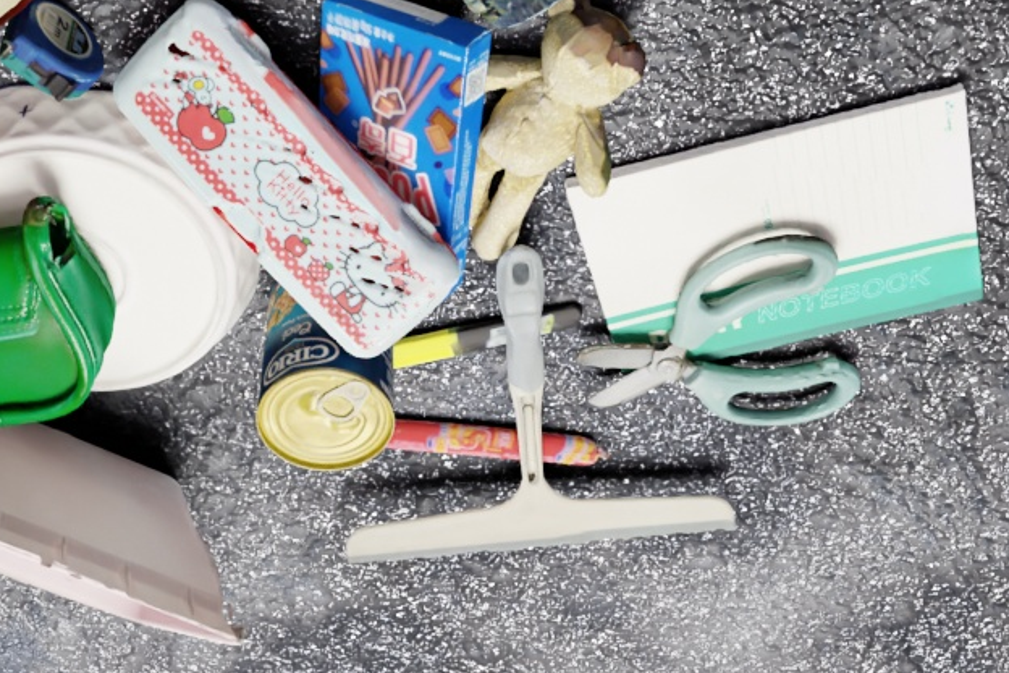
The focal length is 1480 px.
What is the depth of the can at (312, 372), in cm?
84.3
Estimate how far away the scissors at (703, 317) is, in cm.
85.6
